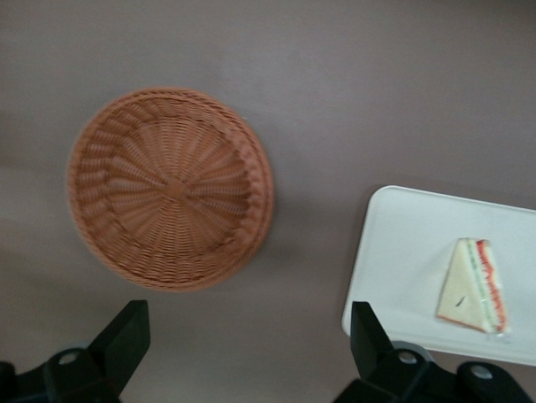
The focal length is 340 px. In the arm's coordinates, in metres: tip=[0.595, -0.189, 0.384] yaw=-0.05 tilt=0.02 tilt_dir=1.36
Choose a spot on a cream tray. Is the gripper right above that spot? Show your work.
Cream tray: at (403, 244)
Going straight down, the gripper lands at: (267, 199)
Gap right in the image ≈ 0.218 m
Gap up in the image ≈ -0.086 m
Image right, in the arm's axes = (cos(yaw), sin(yaw)) = (cos(-0.05), sin(-0.05)) = (0.999, -0.050)
Image up, in the arm's axes = (-sin(yaw), cos(yaw)) = (0.050, 0.999)
Move = gap right × image right + gap up × image up = 0.218 × (0.999, -0.050) + (-0.086) × (0.050, 0.999) = (0.213, -0.097) m
New position = tip + move = (0.595, -0.189) + (0.213, -0.097) = (0.808, -0.286) m
Distance to move = √(0.213² + (-0.097)²) = 0.234 m
Lined up (within 0.02 m)? 0.234 ≥ 0.02, so no
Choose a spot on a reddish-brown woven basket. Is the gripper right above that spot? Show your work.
Reddish-brown woven basket: at (170, 186)
Going straight down, the gripper lands at: (267, 199)
Gap right in the image ≈ -0.148 m
Gap up in the image ≈ 0.015 m
Image right, in the arm's axes = (cos(yaw), sin(yaw)) = (cos(-0.05), sin(-0.05)) = (0.999, -0.050)
Image up, in the arm's axes = (-sin(yaw), cos(yaw)) = (0.050, 0.999)
Move = gap right × image right + gap up × image up = -0.148 × (0.999, -0.050) + 0.015 × (0.050, 0.999) = (-0.147, 0.022) m
New position = tip + move = (0.595, -0.189) + (-0.147, 0.022) = (0.448, -0.167) m
Distance to move = √((-0.147)² + 0.022²) = 0.149 m
Lined up (within 0.02 m)? 0.149 ≥ 0.02, so no
